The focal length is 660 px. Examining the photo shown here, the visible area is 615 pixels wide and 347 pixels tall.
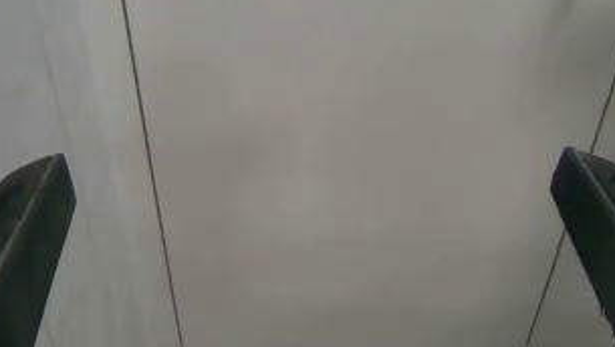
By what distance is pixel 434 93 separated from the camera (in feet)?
1.787

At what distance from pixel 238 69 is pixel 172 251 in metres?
0.201

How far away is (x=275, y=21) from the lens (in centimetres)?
49.2

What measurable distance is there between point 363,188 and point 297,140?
0.082m

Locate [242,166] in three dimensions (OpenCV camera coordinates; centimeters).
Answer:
(-5.6, -0.6, 56.7)

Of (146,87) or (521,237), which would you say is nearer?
(146,87)

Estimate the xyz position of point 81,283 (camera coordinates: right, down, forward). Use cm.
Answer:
(-16.4, 7.9, 46.5)

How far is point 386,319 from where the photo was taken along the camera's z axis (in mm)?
709

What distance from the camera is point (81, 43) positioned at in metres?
0.468

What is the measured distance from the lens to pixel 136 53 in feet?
1.620

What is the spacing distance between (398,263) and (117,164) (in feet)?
0.950

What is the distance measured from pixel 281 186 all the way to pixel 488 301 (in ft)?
0.919

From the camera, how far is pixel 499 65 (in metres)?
0.536

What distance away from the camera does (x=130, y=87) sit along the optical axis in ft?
1.676

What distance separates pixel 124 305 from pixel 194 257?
80 millimetres

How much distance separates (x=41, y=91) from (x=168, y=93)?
0.138m

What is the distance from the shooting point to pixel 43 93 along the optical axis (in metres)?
0.393

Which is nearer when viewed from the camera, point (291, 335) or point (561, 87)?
point (561, 87)

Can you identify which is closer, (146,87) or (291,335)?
(146,87)

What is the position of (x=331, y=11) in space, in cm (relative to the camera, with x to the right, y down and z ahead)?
(1.7, -12.0, 49.3)

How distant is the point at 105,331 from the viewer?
0.531m
